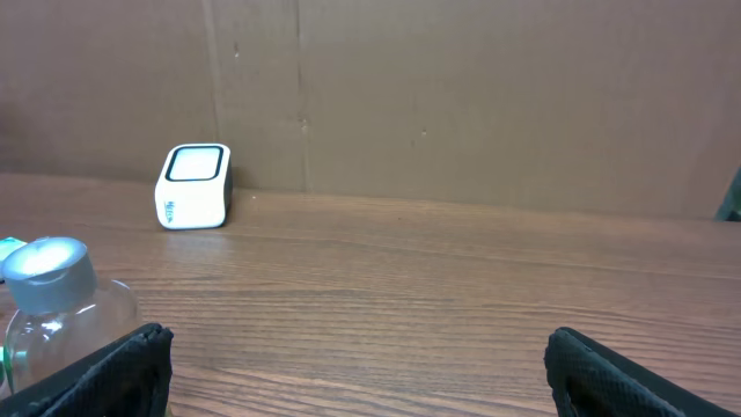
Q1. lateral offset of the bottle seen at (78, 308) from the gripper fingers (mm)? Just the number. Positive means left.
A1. 139

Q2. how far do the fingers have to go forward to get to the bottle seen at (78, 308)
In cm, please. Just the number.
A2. 6.9

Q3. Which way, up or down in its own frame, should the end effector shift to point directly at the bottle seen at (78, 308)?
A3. down

